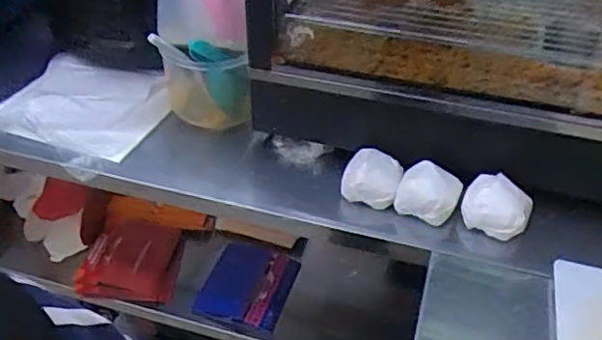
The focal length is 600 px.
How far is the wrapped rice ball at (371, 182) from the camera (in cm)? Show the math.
Edge pixels: (374, 148), (353, 202)
True size ≈ 8.0 cm
Size in the image = √((374 − 353)² + (202 − 148)²) = 58 px
Depth = focal length × true size ÷ size in the image = 600 × 8.0 ÷ 58 = 82.8 cm
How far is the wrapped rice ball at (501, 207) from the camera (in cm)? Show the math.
Edge pixels: (464, 194), (529, 218)
True size ≈ 9.1 cm
Size in the image = √((529 − 464)² + (218 − 194)²) = 69 px
Depth = focal length × true size ÷ size in the image = 600 × 9.1 ÷ 69 = 79.1 cm
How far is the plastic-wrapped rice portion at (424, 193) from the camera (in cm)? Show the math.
Edge pixels: (400, 182), (457, 205)
True size ≈ 8.3 cm
Size in the image = √((457 − 400)² + (205 − 182)²) = 61 px
Depth = focal length × true size ÷ size in the image = 600 × 8.3 ÷ 61 = 81.6 cm
